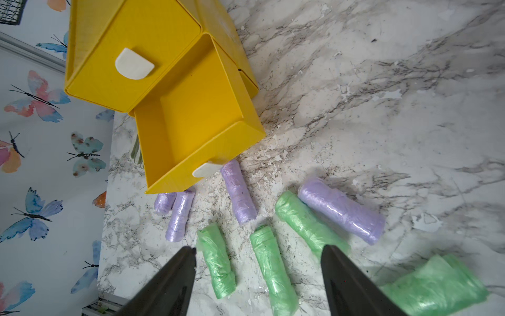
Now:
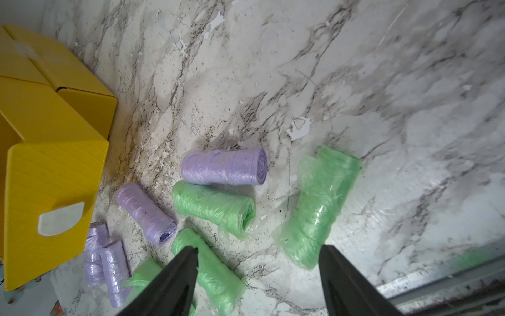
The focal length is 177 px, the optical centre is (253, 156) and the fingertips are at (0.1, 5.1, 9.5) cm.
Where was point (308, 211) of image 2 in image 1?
[414, 298]
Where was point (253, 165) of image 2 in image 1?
[379, 230]
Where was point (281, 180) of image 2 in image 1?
[383, 249]
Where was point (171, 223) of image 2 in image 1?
[255, 213]
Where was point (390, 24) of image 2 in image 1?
out of view
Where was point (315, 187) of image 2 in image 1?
[435, 286]
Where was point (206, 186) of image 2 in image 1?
[311, 210]
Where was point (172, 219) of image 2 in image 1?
[256, 210]
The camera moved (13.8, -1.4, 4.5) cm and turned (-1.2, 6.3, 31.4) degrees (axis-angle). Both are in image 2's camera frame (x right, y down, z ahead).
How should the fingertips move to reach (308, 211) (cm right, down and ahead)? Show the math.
Same point in image 1: (414, 298)
Lens distortion: small
With the camera's turn undone = (414, 298) rotated by (1.2, -6.3, -31.4) degrees = (423, 191)
Disparity in x = 423 - 308 = 115 px
Pixels from centre = 423 - 253 = 170 px
Depth = (focal length * move right - pixels from centre * move ahead) / disparity = (177 * 13.8 - 170 * 4.5) / 115 = (2442.6 - 765) / 115 = 1677.6 / 115 = 14.6 cm
Right of the camera: about 4.5 cm
Down from the camera: about 4.2 cm
From the fingertips = (right, down, depth) - fingertips = (4.5, 4.2, 14.6) - (0.1, 5.1, 9.5) = (4.4, -0.9, 5.1) cm
Between the fingers? no
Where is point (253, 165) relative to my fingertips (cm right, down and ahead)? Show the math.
Same point in image 1: (379, 230)
Lens distortion: small
With the camera's turn undone = (379, 230) rotated by (1.2, -6.3, -31.4) degrees = (369, 155)
Disparity in x = 369 - 253 = 116 px
Pixels from centre = 369 - 253 = 116 px
Depth = (focal length * move right - pixels from centre * move ahead) / disparity = (177 * 13.8 - 116 * 4.5) / 116 = (2442.6 - 522) / 116 = 1920.6 / 116 = 16.6 cm
Right of the camera = (x - centre x) * depth / focal length = (253 - 253) * 16.6 / 177 = 0.0 cm
Down from the camera = (y - centre y) * depth / focal length = (165 - 156) * 16.6 / 177 = 0.8 cm
From the fingertips = (right, down, depth) - fingertips = (0.0, 0.8, 16.6) - (0.1, 5.1, 9.5) = (-0.1, -4.3, 7.1) cm
Between the fingers? no
